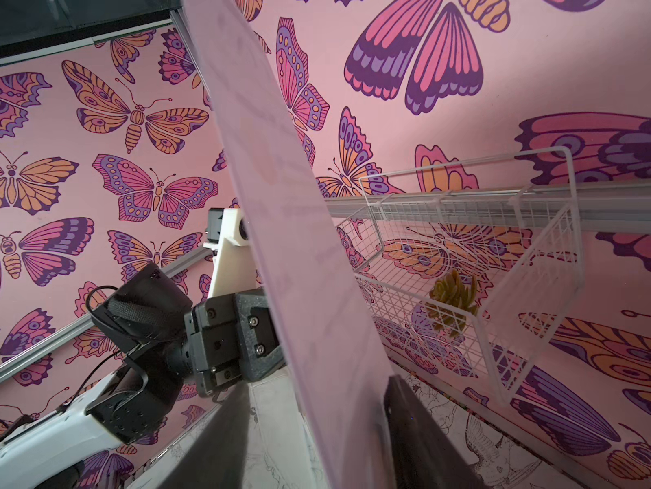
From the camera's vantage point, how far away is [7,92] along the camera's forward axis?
58.9 centimetres

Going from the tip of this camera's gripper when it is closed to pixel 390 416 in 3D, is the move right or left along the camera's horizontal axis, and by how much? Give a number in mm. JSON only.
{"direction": "right", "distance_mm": 22}

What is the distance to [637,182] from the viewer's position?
0.701 ft

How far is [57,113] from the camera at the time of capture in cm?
63.4

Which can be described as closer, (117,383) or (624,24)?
(624,24)

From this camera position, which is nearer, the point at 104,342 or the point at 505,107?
the point at 505,107

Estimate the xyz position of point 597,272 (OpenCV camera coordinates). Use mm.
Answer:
(275, 26, 285)

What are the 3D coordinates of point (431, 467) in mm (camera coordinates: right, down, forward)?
(24, 47, 63)

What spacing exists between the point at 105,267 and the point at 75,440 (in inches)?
22.00

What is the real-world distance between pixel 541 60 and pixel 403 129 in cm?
16.4

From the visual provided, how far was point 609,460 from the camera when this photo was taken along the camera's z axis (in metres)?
0.382

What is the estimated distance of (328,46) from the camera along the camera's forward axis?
41.4 cm

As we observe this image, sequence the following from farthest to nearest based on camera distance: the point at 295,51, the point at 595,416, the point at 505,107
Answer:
1. the point at 295,51
2. the point at 595,416
3. the point at 505,107

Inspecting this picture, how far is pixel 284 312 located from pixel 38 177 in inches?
34.88

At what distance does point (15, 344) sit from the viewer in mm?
635

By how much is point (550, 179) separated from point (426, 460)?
1.013 feet

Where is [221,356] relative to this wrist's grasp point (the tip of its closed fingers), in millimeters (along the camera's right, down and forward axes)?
(-78, 31, 114)

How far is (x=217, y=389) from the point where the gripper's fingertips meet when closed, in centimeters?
14.8

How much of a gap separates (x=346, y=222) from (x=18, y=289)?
782mm

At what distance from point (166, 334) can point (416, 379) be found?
548 millimetres

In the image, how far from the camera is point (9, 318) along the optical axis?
0.625m

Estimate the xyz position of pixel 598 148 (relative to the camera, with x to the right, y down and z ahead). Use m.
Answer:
(0.233, -0.076, 0.239)

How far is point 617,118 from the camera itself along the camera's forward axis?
22.1 centimetres

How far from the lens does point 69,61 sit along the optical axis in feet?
2.082

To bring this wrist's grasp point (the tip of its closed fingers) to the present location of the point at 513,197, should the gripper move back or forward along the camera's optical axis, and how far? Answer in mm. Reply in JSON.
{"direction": "forward", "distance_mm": 171}

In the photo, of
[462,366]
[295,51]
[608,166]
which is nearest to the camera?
[608,166]

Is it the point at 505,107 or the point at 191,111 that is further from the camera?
the point at 191,111
